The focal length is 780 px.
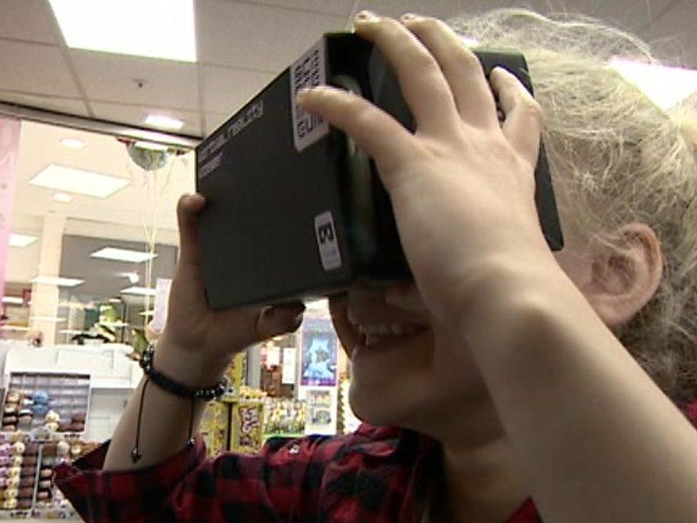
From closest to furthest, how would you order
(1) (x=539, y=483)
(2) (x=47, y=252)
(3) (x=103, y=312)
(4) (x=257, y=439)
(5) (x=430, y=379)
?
(1) (x=539, y=483) < (5) (x=430, y=379) < (4) (x=257, y=439) < (3) (x=103, y=312) < (2) (x=47, y=252)

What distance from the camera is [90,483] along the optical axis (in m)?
0.95

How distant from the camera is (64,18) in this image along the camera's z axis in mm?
3117

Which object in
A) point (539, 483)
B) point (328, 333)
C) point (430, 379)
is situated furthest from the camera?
point (328, 333)

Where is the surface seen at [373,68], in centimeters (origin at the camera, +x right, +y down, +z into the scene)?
(2, -13, 51)

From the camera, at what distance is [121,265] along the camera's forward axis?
875 centimetres

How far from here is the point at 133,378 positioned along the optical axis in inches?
113

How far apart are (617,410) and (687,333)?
0.41m

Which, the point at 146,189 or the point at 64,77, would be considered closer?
the point at 64,77

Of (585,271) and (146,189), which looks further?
(146,189)

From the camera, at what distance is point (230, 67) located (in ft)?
11.4

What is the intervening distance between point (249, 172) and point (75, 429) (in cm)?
213

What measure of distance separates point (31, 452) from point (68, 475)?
1567mm

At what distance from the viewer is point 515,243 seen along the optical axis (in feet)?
1.34

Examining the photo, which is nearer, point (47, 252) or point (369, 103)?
point (369, 103)

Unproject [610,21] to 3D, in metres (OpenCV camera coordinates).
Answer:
(1.01, -0.92, 2.94)

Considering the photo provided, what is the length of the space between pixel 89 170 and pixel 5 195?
203 centimetres

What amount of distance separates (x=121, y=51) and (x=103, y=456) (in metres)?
2.68

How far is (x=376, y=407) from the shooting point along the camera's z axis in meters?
0.68

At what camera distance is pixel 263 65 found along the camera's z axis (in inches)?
136

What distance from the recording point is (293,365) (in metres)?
3.40

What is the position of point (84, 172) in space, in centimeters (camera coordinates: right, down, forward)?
(-193, -65, 582)

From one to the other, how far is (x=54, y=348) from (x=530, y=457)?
2.71m
